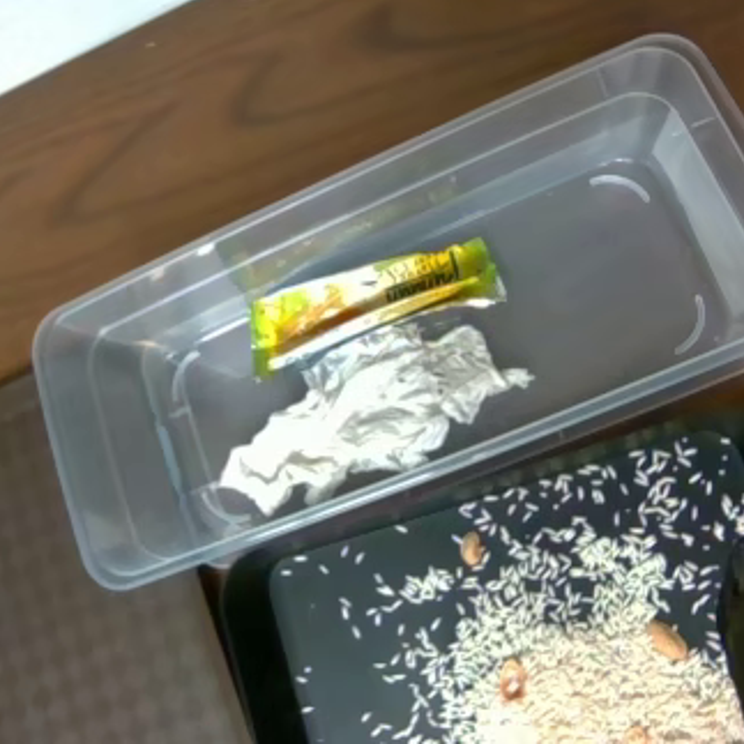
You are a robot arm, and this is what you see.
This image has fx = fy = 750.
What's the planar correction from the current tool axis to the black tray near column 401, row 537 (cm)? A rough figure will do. Right by 3 cm, then down by 19 cm.
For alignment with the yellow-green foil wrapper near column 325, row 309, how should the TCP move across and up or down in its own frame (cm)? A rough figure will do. Left by 1 cm, then down by 8 cm.
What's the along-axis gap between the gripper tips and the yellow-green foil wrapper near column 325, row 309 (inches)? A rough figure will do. 11 in.
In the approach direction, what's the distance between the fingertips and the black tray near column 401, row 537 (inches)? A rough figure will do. 9 in.
